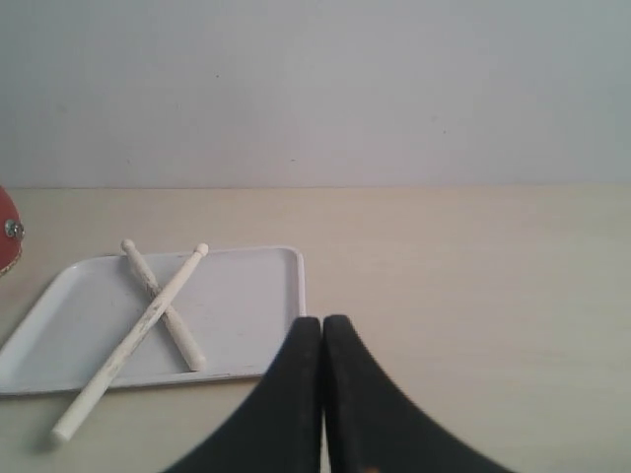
Checking: how far is the spot at pixel (531, 259) from my camera right now? [centimetres]
Answer:
~51.4 centimetres
Range to the spot at pixel (405, 246)? [centimetres]
Answer:
~55.2 centimetres
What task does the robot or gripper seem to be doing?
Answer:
It seems to be handling pale sticks at a shallow tray, perhaps putting them in or taking them out.
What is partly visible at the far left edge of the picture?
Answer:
A rounded red object with a metallic fitting
Next: the white tray near (251, 306) or the spot at pixel (557, 29), which is closer to the camera?
Answer:
the white tray near (251, 306)
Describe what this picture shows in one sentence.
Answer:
A dark gripper points over a light wooden surface where two pale sticks lie crossed on a shallow white tray, with part of a red object at the left edge and a plain pale wall behind.
